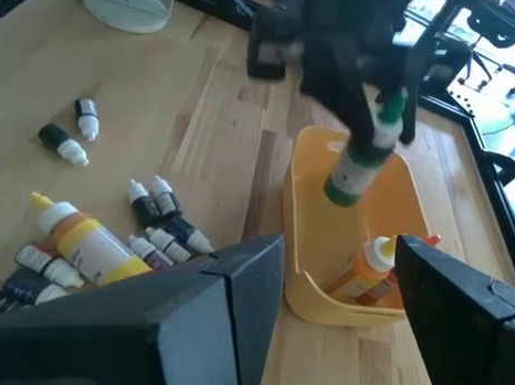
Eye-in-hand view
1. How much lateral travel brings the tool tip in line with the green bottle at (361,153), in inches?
right: 1.0 inches
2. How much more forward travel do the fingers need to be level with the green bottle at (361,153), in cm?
roughly 16.1 centimetres
